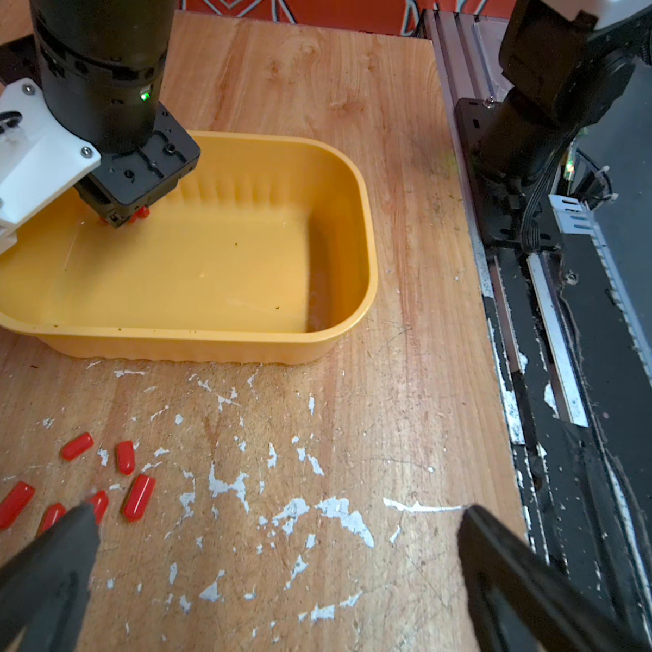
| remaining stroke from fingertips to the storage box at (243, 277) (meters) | 0.22 |
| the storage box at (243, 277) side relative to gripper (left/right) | left |
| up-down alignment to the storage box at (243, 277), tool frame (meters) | down 0.02 |
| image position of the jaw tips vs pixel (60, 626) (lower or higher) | higher |
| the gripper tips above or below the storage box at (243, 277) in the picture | below |
